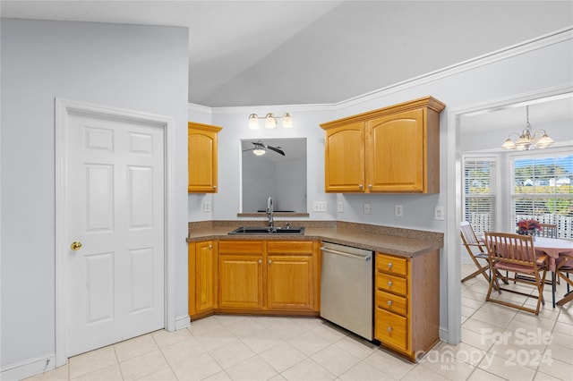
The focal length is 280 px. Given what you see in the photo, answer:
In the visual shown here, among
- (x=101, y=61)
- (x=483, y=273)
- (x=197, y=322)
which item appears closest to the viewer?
(x=101, y=61)

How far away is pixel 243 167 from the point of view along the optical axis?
362cm

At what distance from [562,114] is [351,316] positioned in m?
4.42

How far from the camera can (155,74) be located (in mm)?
2533

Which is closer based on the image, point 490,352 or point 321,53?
point 490,352

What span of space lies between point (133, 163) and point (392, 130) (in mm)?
2331

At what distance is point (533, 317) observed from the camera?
9.72ft

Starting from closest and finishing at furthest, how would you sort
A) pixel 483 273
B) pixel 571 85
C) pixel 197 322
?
1. pixel 571 85
2. pixel 197 322
3. pixel 483 273

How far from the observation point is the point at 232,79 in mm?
3340

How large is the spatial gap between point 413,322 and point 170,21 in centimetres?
319

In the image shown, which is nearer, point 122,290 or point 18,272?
point 18,272

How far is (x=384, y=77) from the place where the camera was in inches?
113

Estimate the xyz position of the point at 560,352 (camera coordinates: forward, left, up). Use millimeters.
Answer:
(2314, -2253, -1334)

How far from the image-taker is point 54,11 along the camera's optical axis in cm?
202

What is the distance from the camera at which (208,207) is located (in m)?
3.48

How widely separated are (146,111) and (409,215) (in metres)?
2.63

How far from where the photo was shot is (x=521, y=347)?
2.39 m

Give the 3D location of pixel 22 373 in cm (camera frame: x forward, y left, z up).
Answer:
(196, 184, -128)

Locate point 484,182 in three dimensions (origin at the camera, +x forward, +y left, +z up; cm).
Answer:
(524, -369, 14)

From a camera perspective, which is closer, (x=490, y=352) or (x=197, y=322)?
(x=490, y=352)

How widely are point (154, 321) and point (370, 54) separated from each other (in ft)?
10.6

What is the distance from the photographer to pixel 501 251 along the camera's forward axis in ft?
11.1

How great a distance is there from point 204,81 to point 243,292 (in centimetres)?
243
